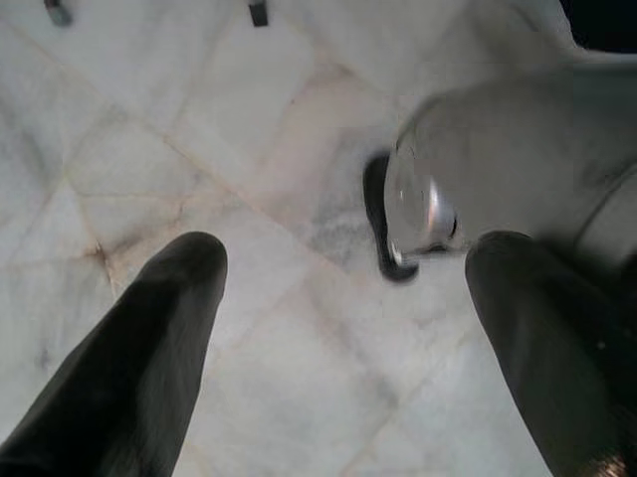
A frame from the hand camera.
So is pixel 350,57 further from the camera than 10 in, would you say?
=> Yes
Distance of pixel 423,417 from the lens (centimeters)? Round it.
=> 63 cm
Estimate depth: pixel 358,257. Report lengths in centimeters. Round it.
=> 61 cm
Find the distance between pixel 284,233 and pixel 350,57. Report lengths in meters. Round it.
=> 0.28 m
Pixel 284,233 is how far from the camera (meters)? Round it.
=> 0.61 m
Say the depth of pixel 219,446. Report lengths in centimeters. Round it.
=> 66 cm
